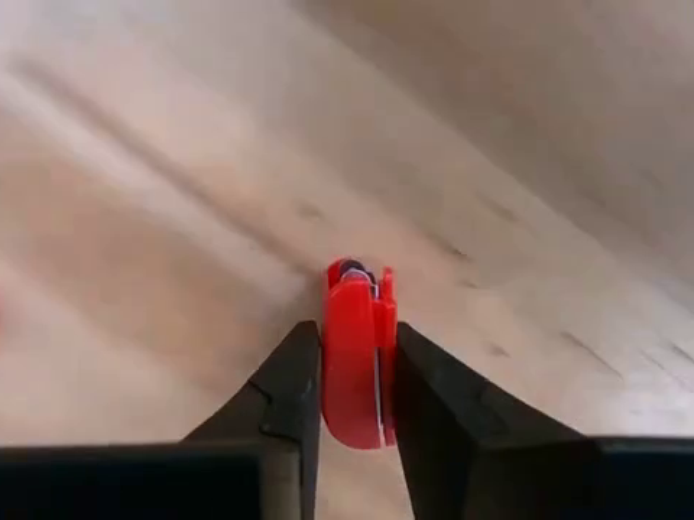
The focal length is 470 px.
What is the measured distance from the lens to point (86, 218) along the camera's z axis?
0.378 feet

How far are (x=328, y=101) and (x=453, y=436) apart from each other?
74 millimetres

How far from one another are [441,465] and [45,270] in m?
0.11

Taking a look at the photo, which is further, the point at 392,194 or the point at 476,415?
the point at 392,194

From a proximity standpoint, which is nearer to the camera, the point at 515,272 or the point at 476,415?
the point at 476,415

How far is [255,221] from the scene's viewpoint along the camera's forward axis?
0.11 metres

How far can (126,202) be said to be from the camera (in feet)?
0.37

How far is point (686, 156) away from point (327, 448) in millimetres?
112

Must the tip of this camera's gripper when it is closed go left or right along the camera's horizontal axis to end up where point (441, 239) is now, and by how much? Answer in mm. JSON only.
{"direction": "right", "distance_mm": 20}

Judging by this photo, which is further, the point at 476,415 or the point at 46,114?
the point at 46,114

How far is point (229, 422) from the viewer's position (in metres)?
0.06

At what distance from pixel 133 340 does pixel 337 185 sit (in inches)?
2.80

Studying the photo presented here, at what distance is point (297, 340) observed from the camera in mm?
93

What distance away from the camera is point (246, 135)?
0.11 m

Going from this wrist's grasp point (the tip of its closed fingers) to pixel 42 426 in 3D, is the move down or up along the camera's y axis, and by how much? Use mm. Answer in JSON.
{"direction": "down", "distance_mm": 33}

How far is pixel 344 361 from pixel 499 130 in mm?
60

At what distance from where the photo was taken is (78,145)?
11.0cm

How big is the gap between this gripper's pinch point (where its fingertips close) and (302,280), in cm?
2.0

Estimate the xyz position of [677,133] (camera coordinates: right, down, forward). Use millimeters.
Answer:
(70, -27, 103)

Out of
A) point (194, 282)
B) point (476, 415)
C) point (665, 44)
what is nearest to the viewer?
point (476, 415)

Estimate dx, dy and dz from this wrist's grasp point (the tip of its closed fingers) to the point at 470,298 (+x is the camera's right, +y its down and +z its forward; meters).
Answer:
(0.028, -0.009, 0.006)

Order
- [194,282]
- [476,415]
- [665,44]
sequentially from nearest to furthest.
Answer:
[476,415], [665,44], [194,282]

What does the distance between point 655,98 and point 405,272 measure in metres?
0.06

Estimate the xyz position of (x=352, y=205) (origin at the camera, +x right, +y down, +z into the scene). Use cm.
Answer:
(0.1, -1.3, 11.1)

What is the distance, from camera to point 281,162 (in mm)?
109

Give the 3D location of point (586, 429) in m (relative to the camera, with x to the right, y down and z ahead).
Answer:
(0.062, 0.044, 0.125)

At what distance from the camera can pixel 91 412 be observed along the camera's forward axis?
0.13m
